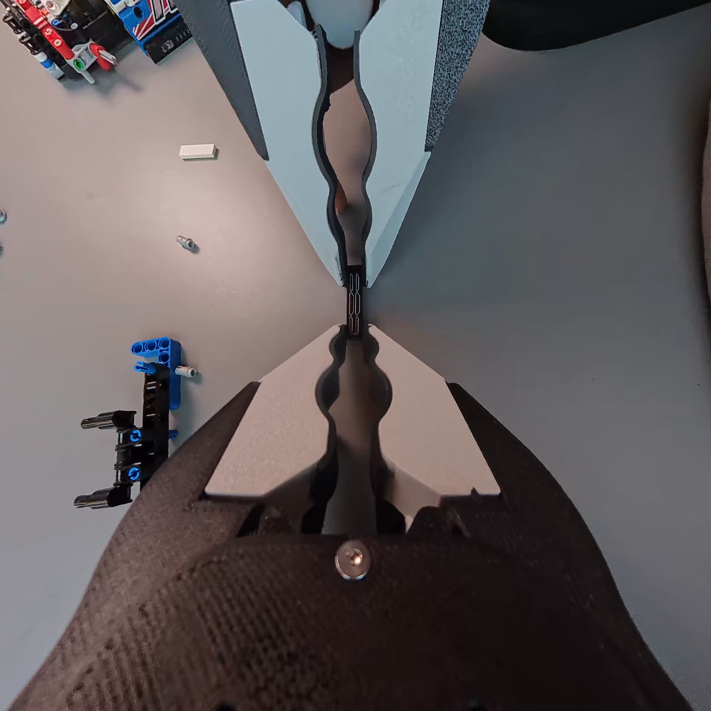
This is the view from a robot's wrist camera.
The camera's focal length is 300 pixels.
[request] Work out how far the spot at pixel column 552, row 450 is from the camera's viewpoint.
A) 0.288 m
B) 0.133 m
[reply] B
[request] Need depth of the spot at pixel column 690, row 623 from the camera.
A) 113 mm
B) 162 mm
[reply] A
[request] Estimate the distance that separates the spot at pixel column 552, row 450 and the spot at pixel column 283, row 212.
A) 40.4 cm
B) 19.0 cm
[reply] B
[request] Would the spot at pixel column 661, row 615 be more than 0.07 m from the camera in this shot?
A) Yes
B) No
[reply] A
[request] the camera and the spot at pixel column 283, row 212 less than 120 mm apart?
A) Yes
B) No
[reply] B
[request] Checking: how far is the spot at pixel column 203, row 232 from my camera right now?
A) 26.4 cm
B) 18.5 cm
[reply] B
